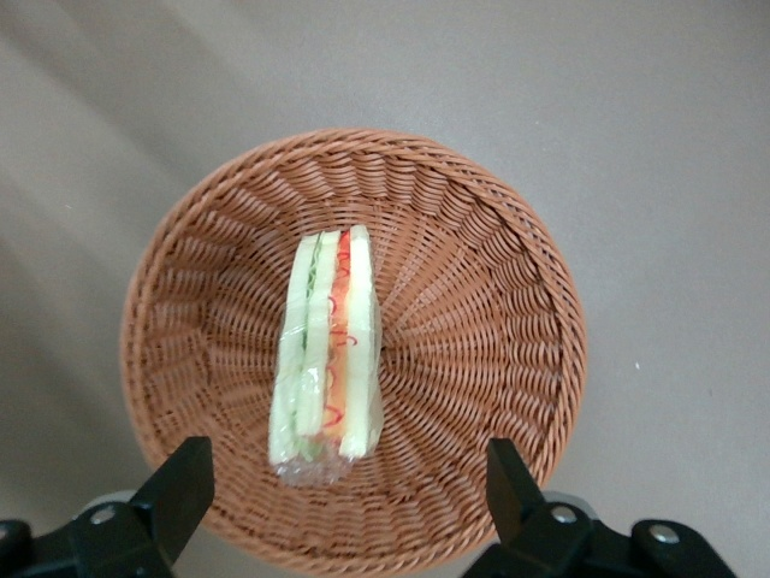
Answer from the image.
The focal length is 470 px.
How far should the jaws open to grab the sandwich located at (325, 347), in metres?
0.056m

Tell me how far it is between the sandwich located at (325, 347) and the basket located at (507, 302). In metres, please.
0.143m

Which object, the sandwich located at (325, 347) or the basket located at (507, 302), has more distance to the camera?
the basket

